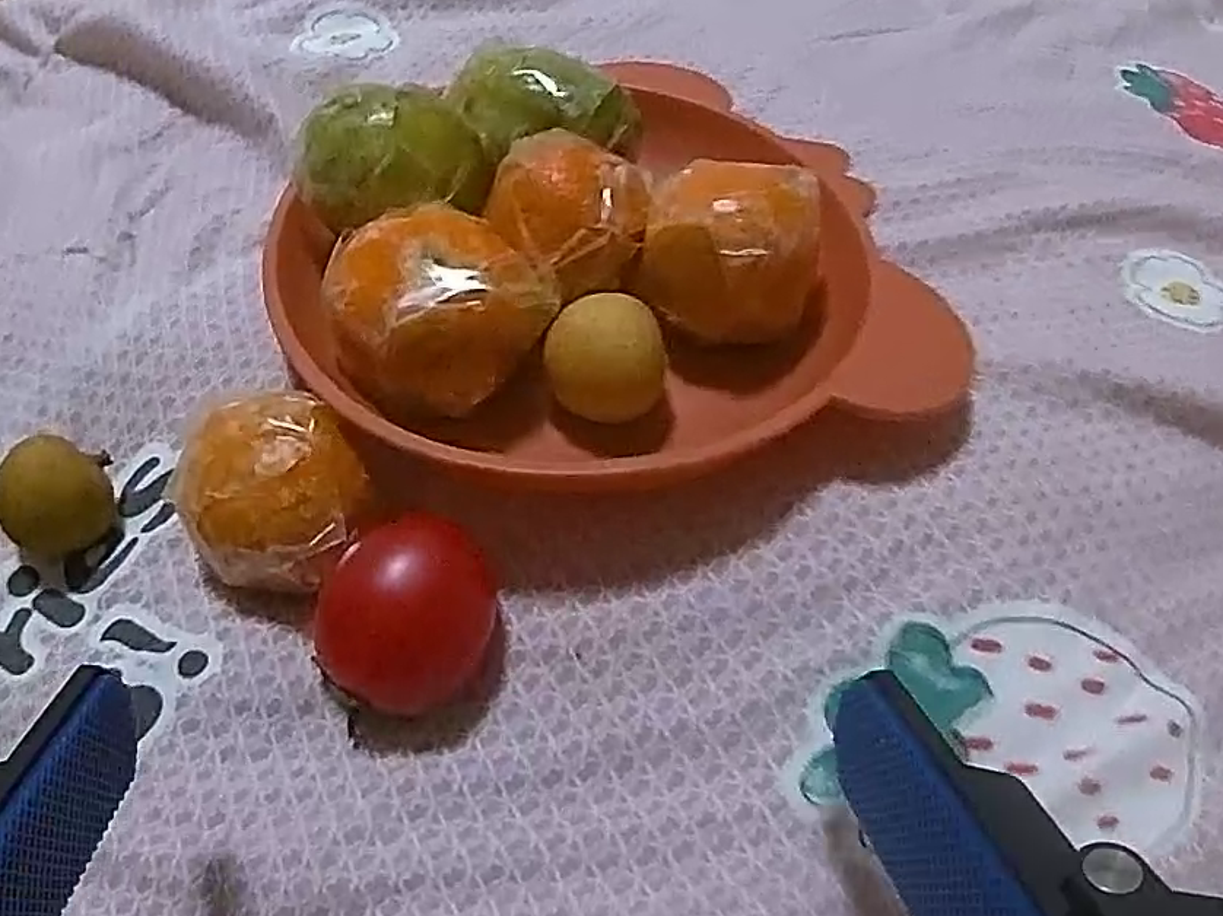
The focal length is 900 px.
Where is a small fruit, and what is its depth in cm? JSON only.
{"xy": [54, 498], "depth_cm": 16.6}
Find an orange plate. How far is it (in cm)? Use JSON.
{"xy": [880, 347], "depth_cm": 15.6}
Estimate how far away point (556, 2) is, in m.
0.29
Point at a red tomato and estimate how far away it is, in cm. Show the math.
Pixel: (403, 630)
Edges: (363, 704), (453, 524)
Size in the image = √((453 − 363)² + (704 − 524)²) = 201 px
Real size ≈ 3.3 cm
Depth = focal length × real size ÷ size in the image = 900 × 3.3 ÷ 201 = 14.8 cm
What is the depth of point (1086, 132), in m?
0.23
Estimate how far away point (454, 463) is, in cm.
14.6
